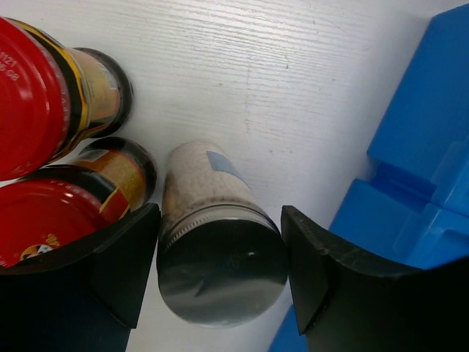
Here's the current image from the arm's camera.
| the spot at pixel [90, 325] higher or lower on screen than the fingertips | lower |
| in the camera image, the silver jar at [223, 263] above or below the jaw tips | below |
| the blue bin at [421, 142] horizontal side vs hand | right |
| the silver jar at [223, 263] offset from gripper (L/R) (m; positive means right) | +0.003 |
